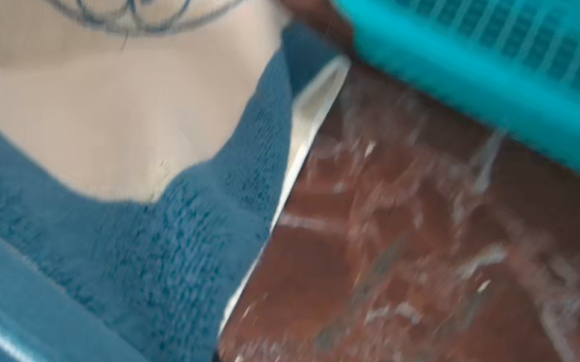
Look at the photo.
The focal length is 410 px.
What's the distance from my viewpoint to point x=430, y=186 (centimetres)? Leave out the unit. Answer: 30.6
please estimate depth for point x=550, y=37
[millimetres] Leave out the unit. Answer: 326
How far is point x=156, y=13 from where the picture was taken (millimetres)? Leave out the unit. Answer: 286
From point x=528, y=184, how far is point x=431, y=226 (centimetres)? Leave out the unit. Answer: 6.7
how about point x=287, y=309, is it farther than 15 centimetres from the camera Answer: Yes.
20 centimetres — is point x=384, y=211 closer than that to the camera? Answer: No.
